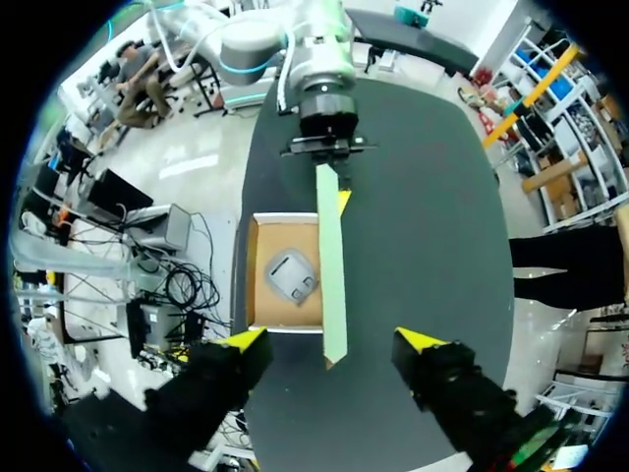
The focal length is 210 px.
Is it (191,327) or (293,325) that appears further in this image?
(191,327)

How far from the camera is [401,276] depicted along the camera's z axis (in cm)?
38.3

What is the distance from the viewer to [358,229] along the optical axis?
39.5 cm

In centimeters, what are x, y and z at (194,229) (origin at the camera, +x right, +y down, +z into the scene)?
(-79.4, -13.1, 102.6)

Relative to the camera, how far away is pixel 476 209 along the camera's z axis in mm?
430

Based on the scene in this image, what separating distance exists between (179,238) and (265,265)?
902mm

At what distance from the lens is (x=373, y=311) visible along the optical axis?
367 mm

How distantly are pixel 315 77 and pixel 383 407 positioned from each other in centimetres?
58.3

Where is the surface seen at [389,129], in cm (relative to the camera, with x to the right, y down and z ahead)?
(16.0, -32.1, 45.4)

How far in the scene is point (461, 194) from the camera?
17.08 inches

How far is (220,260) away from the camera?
1.01 metres

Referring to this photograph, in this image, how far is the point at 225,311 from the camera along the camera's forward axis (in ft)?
3.17

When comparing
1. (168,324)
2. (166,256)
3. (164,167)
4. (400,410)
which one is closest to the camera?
(400,410)

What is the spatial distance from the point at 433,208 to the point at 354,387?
41.6cm

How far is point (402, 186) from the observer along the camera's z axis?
42.1cm

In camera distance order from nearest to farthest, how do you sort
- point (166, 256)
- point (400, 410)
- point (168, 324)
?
point (400, 410) < point (168, 324) < point (166, 256)

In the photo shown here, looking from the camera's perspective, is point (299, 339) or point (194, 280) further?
point (194, 280)

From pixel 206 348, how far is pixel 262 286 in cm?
29.7

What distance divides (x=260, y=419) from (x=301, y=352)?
0.637 ft

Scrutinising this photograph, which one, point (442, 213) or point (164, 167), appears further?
point (164, 167)

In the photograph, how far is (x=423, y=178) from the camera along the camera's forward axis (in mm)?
431

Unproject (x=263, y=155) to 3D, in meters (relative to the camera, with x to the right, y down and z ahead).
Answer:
(-0.147, -0.218, 0.416)

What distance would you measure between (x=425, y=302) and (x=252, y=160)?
48.3cm
